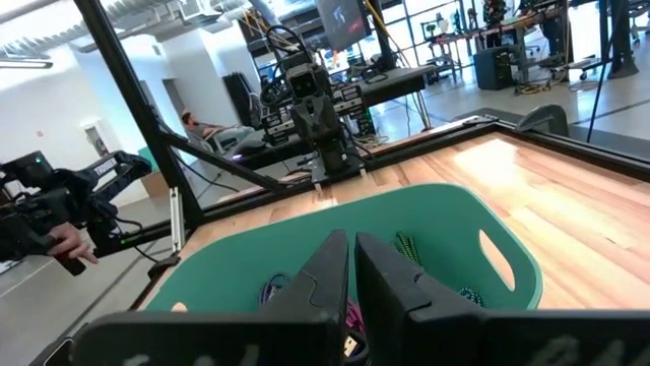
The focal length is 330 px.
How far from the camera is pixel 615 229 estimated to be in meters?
0.342

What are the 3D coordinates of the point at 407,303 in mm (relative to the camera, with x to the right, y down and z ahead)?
(16, 23, 63)

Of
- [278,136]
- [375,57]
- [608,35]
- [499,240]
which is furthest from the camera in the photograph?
[608,35]

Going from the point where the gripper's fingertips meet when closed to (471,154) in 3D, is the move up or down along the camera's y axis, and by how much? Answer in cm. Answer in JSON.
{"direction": "up", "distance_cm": 8.1}

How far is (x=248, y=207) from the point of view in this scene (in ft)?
2.546

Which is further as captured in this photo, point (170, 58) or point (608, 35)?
point (170, 58)

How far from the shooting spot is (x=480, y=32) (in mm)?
4602

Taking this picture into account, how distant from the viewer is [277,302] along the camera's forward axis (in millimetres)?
62

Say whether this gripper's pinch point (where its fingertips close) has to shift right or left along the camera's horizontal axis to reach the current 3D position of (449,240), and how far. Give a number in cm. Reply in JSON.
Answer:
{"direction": "right", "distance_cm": 9.9}

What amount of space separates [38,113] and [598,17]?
286.85 inches

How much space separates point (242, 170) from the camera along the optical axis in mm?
747

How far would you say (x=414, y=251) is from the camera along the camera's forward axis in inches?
12.05

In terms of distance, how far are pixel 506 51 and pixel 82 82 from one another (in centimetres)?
615.3

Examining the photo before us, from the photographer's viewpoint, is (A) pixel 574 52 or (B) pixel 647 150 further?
(A) pixel 574 52

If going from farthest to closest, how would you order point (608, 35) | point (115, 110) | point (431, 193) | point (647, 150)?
1. point (115, 110)
2. point (608, 35)
3. point (647, 150)
4. point (431, 193)

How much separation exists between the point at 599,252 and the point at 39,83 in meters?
6.161

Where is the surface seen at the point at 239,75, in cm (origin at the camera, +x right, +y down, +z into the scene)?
(-146.4, -192.5, 579.1)

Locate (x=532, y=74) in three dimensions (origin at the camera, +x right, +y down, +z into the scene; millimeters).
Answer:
(2954, -1551, 4588)

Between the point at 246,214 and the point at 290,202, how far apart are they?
0.111 m

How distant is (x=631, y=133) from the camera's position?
2419 millimetres

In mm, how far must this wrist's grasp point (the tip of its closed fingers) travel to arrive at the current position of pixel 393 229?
209

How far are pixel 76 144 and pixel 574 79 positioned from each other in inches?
271.67

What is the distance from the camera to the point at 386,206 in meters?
0.307

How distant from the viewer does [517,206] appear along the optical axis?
437mm

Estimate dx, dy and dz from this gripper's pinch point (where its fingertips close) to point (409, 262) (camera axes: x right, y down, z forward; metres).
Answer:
(0.011, 0.000, -0.029)

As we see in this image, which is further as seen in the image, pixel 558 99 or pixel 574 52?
pixel 574 52
